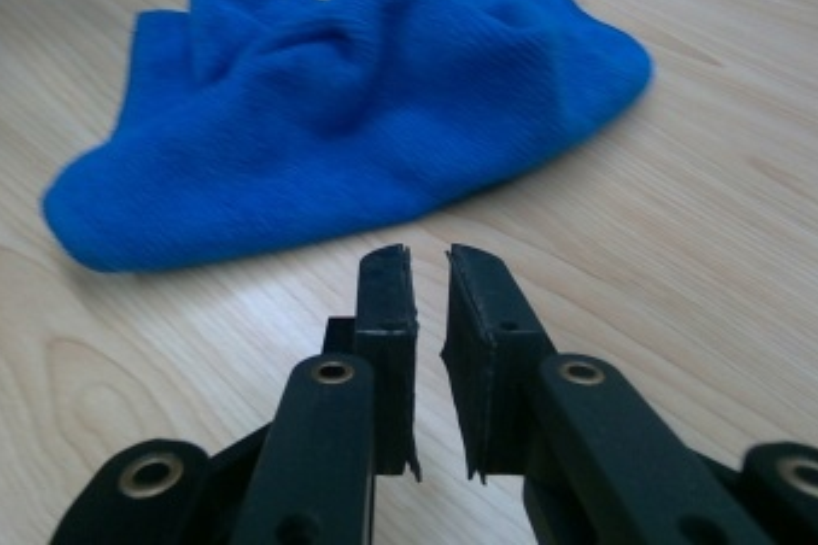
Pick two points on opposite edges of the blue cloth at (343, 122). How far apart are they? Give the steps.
Physical span: about 7.3 cm
Endpoints: (320, 0), (364, 227)
Apparent span = sqrt((364 - 320)^2 + (227 - 0)^2) = 231 px
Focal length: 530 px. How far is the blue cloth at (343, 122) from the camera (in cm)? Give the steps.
Depth = focal length * physical span / apparent span = 530 * 7.3 / 231 = 16.7 cm
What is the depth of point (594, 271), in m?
0.173
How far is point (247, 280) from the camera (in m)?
0.166
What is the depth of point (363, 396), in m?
0.065
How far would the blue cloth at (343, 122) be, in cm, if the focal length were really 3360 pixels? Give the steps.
Depth = focal length * physical span / apparent span = 3360 * 7.3 / 231 = 106.2 cm
